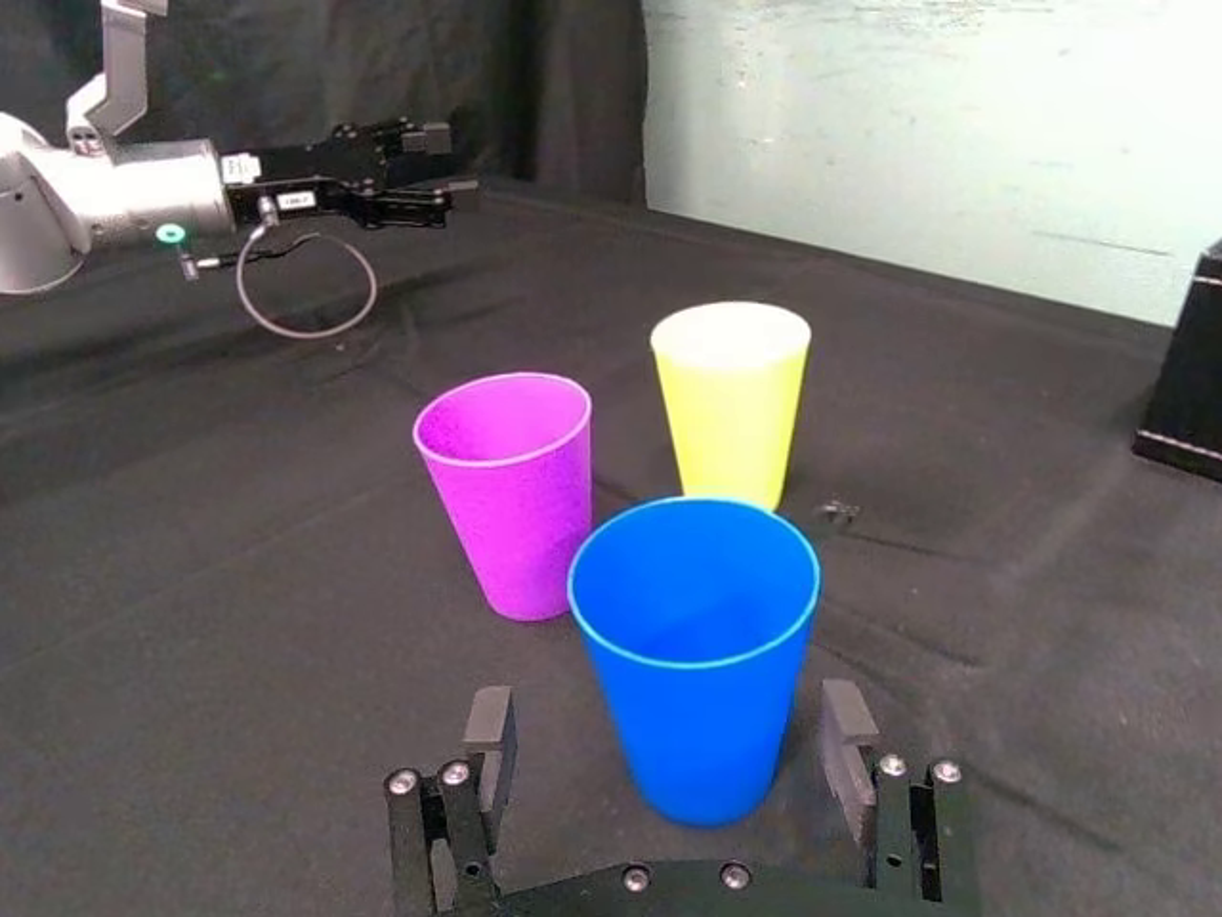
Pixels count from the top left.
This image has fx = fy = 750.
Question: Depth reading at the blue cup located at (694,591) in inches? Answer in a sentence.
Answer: The camera sees the blue cup located at (694,591) at a depth of 9.2 inches.

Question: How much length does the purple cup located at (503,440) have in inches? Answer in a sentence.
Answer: Measured along its longest side, the purple cup located at (503,440) is about 3.7 inches.

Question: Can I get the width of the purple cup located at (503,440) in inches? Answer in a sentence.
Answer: In reality, the purple cup located at (503,440) is 2.1 inches wide.

